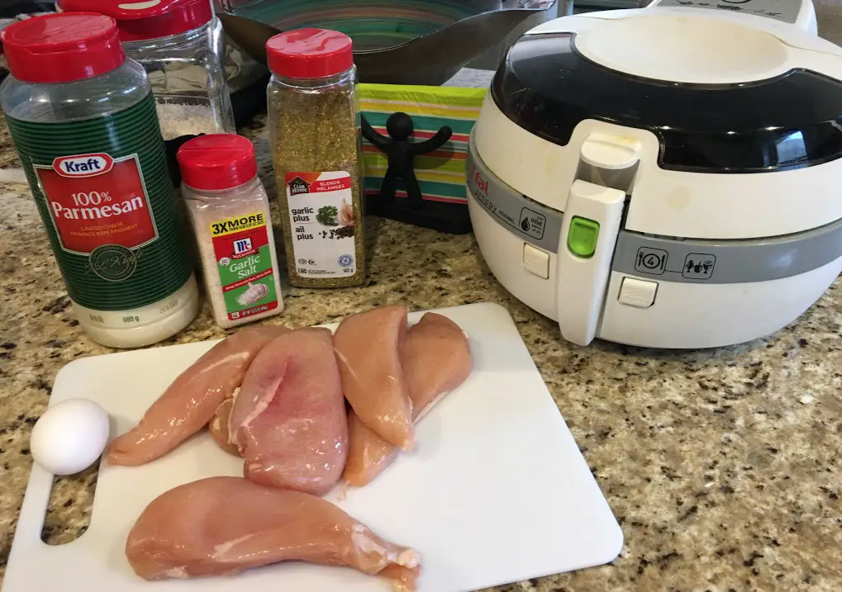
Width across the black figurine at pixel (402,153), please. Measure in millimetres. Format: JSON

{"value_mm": 80}

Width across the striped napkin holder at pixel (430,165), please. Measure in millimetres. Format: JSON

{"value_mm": 118}

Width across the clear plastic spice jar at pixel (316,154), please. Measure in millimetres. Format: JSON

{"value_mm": 64}

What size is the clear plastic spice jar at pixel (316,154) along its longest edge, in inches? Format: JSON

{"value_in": 7.5}

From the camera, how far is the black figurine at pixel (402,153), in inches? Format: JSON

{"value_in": 32.1}

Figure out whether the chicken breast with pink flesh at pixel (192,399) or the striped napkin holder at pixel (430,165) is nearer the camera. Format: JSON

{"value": "chicken breast with pink flesh"}

